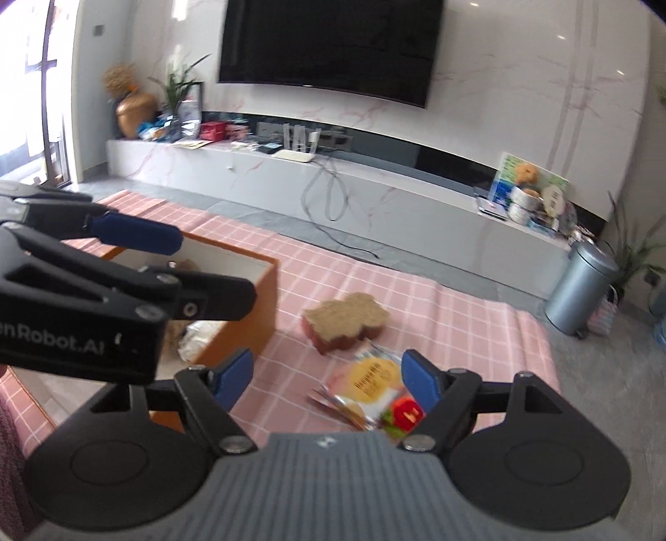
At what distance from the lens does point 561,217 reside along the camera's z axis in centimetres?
128.2

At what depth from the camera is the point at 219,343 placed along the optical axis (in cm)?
27.1

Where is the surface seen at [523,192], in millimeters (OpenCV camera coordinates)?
(944, -431, 1256)

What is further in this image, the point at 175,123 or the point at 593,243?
the point at 175,123

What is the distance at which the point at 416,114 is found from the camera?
4.572 feet

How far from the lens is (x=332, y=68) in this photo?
130.8cm

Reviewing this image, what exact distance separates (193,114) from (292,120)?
75.1 cm

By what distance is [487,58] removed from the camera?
1089 mm

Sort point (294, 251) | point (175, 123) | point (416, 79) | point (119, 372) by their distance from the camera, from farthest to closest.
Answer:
point (175, 123) → point (416, 79) → point (294, 251) → point (119, 372)

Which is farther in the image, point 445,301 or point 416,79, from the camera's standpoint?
point 416,79

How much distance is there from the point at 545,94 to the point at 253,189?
166.9 cm

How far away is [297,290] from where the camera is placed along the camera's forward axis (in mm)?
518

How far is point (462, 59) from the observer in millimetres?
1144

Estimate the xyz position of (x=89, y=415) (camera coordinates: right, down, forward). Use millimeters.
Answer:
(-56, 31, 52)

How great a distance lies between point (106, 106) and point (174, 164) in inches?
43.02

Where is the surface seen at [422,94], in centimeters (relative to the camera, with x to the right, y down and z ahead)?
(44.3, -88.5, 124.1)

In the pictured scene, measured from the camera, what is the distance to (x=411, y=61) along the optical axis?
1.17 m

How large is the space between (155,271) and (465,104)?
1.65 m

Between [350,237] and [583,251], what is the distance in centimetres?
116.2

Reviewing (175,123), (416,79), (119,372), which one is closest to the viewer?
(119,372)

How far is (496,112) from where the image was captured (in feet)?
4.02

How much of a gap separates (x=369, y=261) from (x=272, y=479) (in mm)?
1403

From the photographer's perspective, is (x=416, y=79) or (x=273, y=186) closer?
(x=416, y=79)
